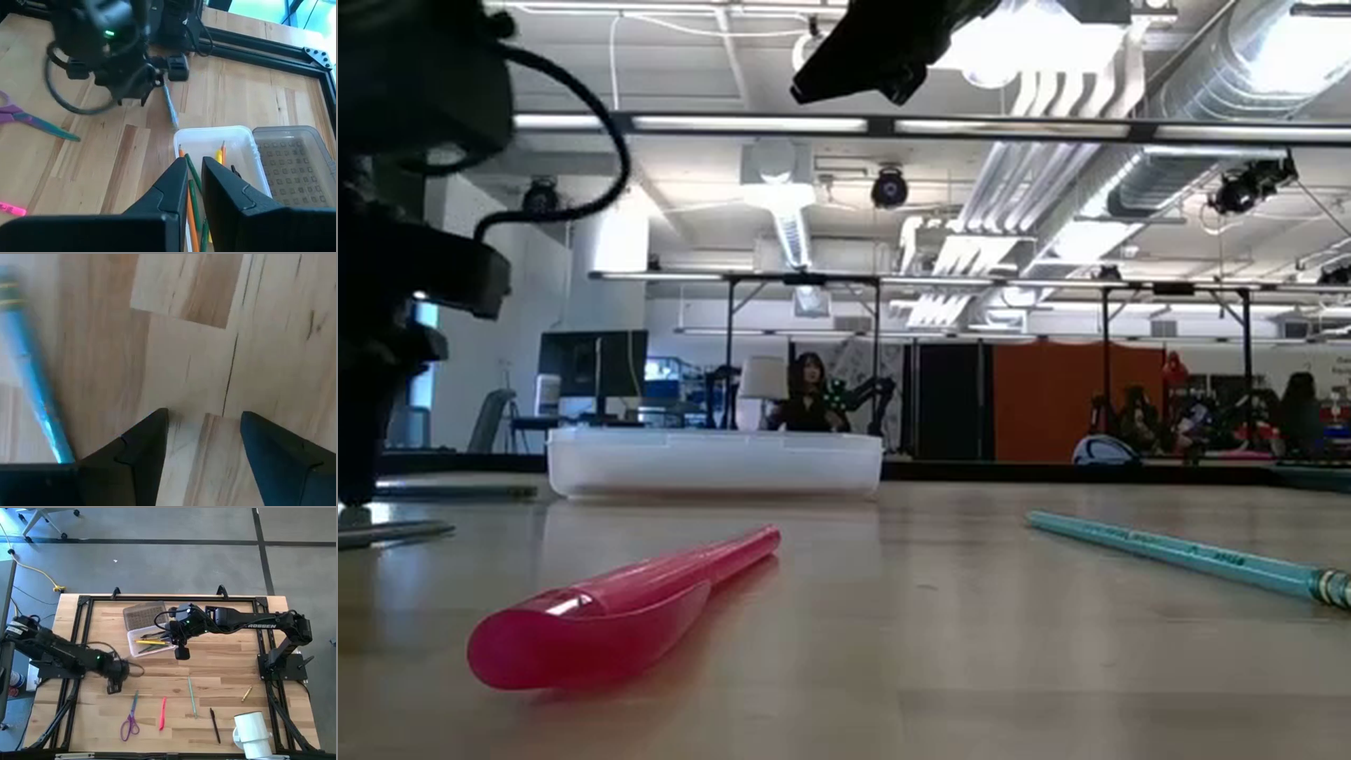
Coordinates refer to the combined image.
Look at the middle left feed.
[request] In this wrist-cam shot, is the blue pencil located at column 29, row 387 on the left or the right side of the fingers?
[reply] left
